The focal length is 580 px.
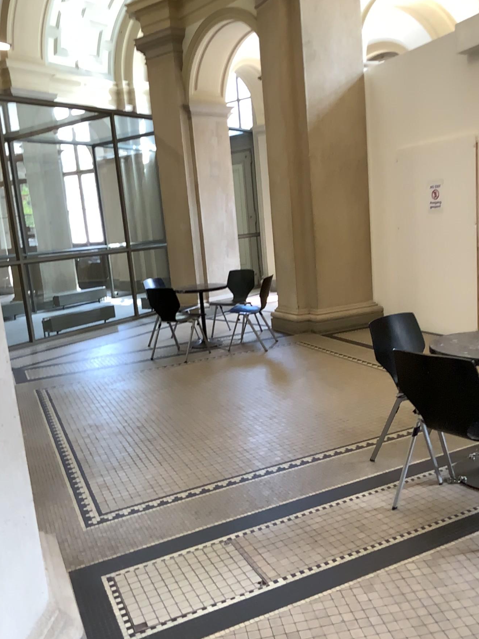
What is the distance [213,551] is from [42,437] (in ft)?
6.66

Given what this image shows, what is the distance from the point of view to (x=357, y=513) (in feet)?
9.04

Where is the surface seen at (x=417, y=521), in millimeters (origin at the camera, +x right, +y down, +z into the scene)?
(821, 934, 2645)

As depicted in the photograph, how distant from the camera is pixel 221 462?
11.6 feet

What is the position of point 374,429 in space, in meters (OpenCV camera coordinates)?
(0.90, 0.74, 3.85)

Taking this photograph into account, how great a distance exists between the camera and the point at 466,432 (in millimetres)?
2498

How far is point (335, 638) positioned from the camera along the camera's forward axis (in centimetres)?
196

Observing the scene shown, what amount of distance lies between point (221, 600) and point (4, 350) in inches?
50.5

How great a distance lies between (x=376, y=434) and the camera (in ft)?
12.2

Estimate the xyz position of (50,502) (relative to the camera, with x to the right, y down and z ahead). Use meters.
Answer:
(-1.02, 0.99, 3.11)

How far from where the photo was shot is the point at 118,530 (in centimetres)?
281

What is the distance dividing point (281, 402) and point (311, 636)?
8.45 feet

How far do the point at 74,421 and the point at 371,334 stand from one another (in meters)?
2.43

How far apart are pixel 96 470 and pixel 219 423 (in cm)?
99

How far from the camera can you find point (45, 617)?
70.0 inches

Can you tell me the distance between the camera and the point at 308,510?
2825 millimetres

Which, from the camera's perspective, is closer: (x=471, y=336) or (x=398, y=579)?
(x=398, y=579)

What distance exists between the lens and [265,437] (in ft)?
12.6

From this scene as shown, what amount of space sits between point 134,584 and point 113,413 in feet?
7.74
